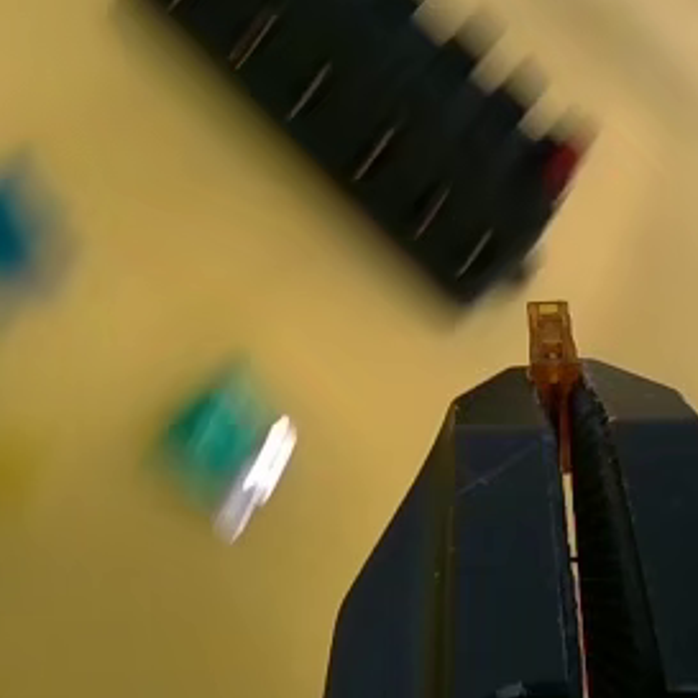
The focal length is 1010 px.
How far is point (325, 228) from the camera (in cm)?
20.5
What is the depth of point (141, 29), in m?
0.20
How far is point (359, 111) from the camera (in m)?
0.20
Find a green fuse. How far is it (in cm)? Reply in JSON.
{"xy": [226, 443], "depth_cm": 15.8}
